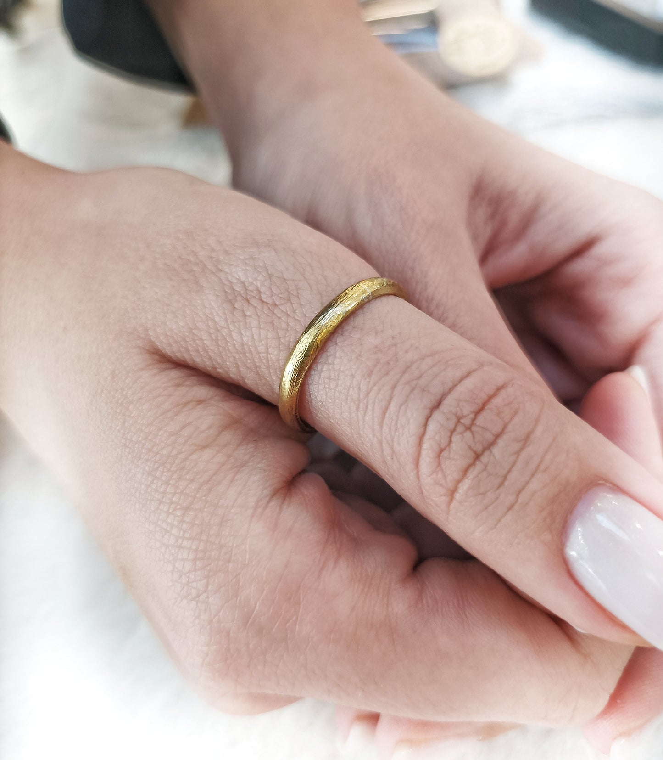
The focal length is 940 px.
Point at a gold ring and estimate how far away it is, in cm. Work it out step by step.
Position in the image: (320, 338)
Edge pixels: (279, 409), (371, 277)
Size in the image = sqrt((371 - 279)**2 + (409 - 277)**2) = 161 px
Physical size ~ 1.9 cm
Distance = focal length * physical size / size in the image = 940 * 1.9 / 161 = 11.1 cm
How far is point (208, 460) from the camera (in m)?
0.114
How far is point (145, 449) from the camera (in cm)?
11.5
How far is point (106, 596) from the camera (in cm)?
14.2
